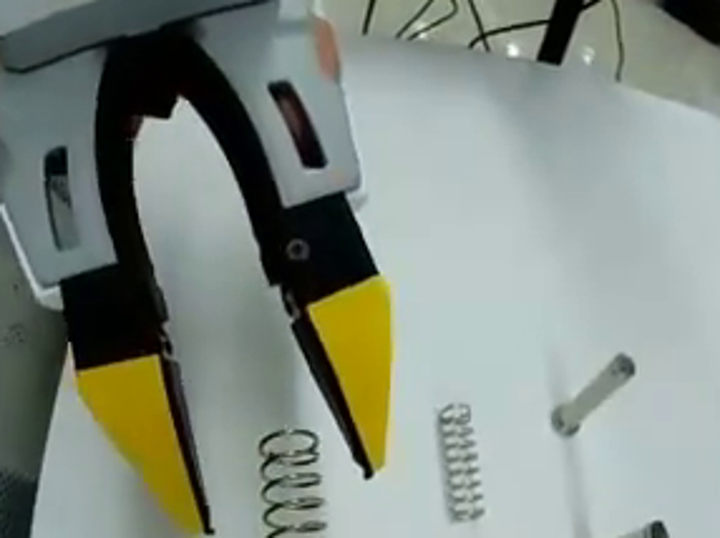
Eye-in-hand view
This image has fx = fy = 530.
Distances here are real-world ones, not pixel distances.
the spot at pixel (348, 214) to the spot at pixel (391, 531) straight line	14 cm
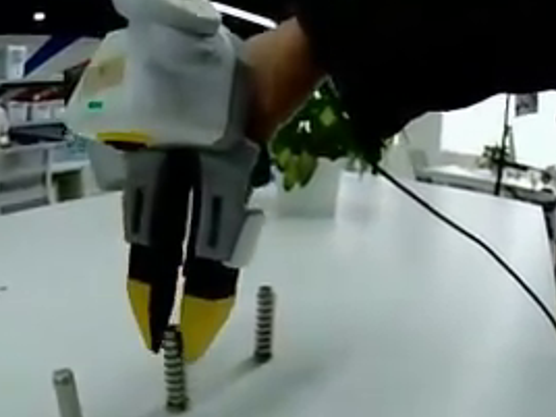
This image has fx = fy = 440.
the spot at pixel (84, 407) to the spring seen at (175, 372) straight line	7 cm
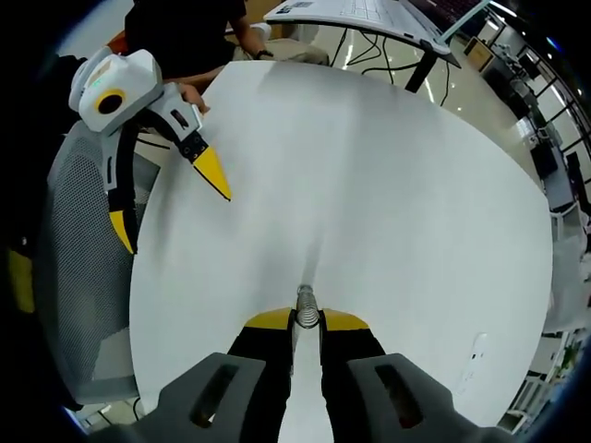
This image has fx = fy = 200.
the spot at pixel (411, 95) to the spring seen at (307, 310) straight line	43 cm
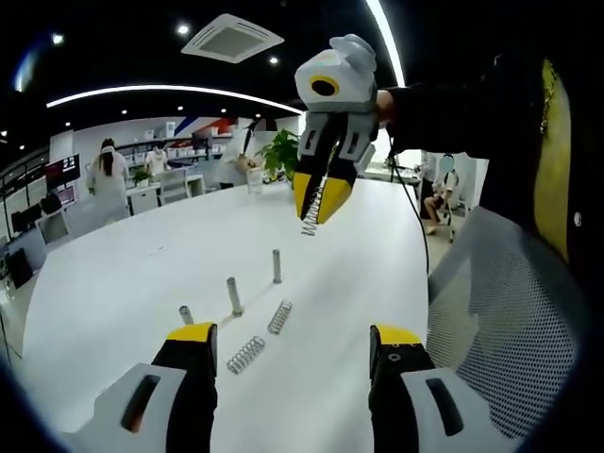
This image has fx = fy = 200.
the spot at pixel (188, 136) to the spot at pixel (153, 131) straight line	109 cm
